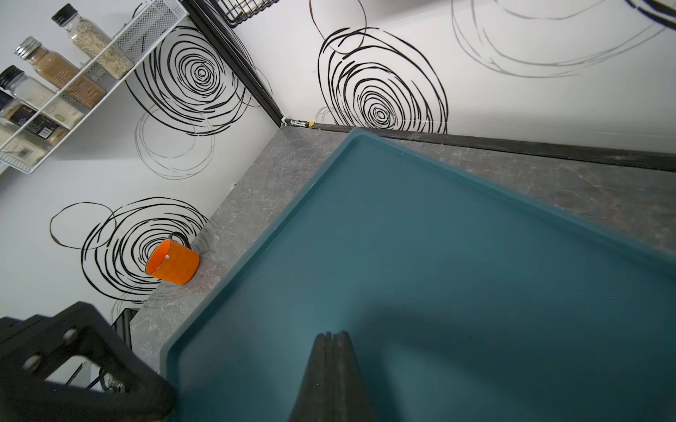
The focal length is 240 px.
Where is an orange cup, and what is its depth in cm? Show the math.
Location: (172, 264)
Edges: (154, 249), (196, 268)
Span in the image = √((196 − 154)² + (268 − 249)²) = 46 px
True span ≈ 11.4 cm
Distance from the camera = focal length × true span / span in the image = 240 × 11.4 / 46 = 59.5 cm
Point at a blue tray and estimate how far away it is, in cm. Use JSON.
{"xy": [505, 314], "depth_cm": 8.5}
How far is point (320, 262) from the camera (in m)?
0.134
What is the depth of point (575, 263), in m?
0.085
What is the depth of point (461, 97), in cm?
37.9
